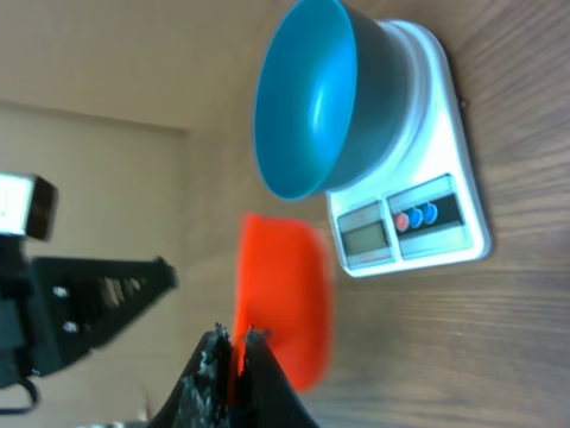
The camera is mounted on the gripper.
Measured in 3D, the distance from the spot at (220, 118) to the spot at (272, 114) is 46 cm.
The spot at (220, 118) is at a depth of 82 cm.
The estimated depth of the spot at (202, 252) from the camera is 88 cm.
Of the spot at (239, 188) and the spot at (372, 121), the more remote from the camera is the spot at (239, 188).
